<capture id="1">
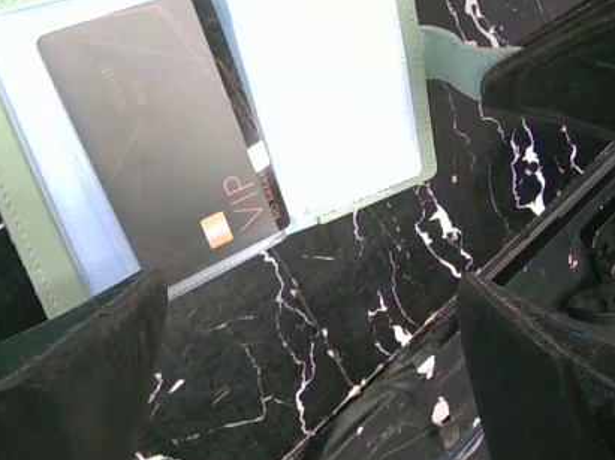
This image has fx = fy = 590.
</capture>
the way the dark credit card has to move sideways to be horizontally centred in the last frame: right.
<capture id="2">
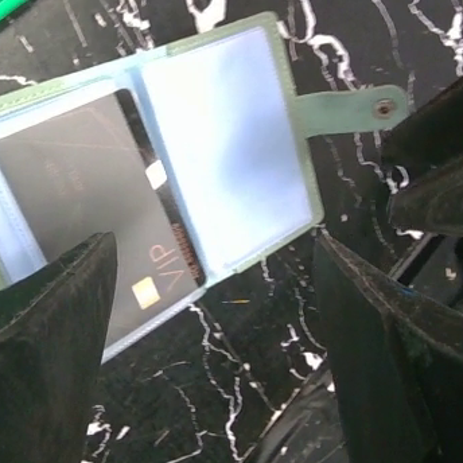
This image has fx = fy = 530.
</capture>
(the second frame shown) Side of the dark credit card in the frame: left.
